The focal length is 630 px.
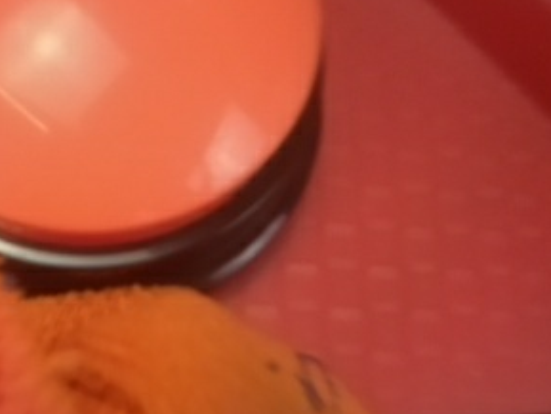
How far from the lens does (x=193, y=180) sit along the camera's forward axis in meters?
0.089

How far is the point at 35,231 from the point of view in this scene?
8.2cm

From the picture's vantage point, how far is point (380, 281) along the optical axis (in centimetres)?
12.8

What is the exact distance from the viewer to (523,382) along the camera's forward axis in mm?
129

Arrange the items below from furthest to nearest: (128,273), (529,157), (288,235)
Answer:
(529,157) > (288,235) > (128,273)

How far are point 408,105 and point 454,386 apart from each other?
59mm

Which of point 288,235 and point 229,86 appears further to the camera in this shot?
point 288,235

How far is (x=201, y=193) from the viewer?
3.50 inches

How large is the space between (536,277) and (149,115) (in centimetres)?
8.9

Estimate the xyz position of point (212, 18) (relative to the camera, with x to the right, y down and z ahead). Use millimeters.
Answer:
(-9, -28, 97)

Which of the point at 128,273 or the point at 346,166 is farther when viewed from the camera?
the point at 346,166

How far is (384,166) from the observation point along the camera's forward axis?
0.137m

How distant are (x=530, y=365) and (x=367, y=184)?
4.8 centimetres

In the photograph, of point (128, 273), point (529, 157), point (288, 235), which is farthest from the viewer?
point (529, 157)

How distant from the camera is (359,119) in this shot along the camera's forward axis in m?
0.139

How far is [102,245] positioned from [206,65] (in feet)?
0.100

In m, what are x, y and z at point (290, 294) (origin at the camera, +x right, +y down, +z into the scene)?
(0.003, 0.017, 0.122)

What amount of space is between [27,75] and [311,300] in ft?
0.218

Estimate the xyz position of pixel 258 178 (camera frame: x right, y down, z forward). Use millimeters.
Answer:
(-2, -4, 97)

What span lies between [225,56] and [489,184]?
7.1cm

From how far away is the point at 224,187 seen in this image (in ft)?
0.296

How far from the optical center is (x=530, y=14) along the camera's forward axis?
0.476 ft

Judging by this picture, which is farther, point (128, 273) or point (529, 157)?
point (529, 157)
